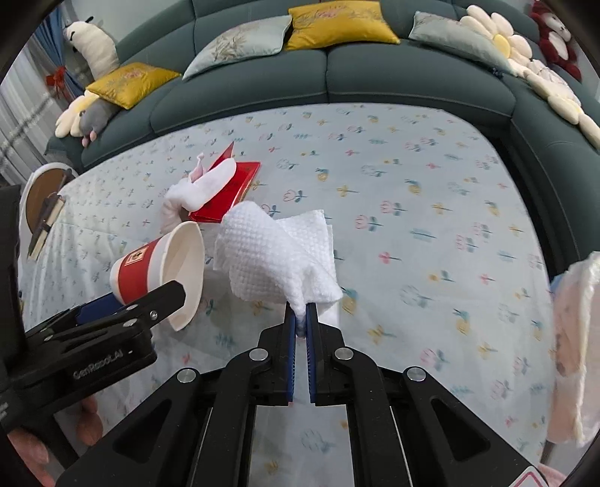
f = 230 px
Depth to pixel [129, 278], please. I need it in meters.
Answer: 0.142 meters.
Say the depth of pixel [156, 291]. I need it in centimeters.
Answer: 11.9 centimeters.
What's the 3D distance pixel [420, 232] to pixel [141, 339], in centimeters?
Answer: 21.4 centimeters.
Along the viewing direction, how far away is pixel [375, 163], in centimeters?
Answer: 23.5 centimeters.
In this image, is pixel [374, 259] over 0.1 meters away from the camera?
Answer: Yes.
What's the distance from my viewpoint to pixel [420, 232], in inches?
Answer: 7.4 inches.
